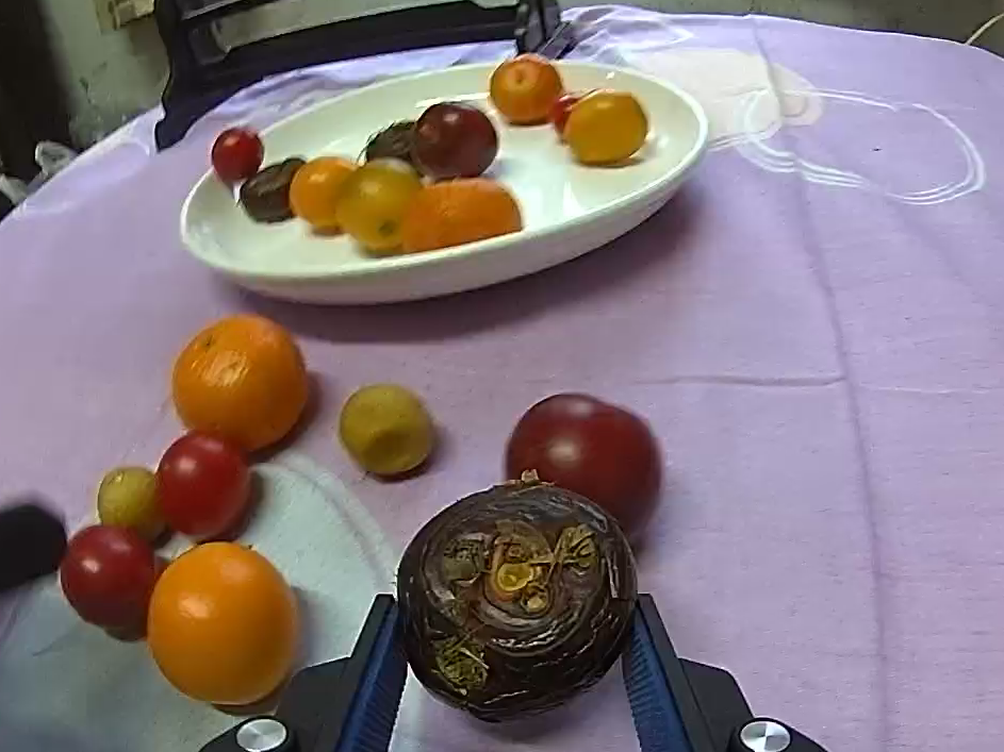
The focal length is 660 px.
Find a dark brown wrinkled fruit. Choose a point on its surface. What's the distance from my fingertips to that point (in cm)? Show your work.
Where the fingertips would meet: pixel (520, 627), depth ≈ 12.9 cm
Dark brown wrinkled fruit: pixel (521, 579), depth ≈ 10.8 cm
Ahead = object depth - fingertip depth = 10.8 - 12.9 = -2.1 cm
Right of the fingertips ≈ 0.0 cm
Down from the fingertips ≈ -1.4 cm
Total distance = √(ahead² + right² + down²) = √((-2.1)² + 0.0² + (-1.4)²) = 2.5 cm
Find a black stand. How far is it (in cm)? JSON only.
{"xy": [207, 70], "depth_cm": 50.9}
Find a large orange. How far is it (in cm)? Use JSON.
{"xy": [236, 382], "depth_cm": 18.4}
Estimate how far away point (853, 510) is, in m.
0.16
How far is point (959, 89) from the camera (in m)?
0.34
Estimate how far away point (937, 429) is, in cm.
17.1
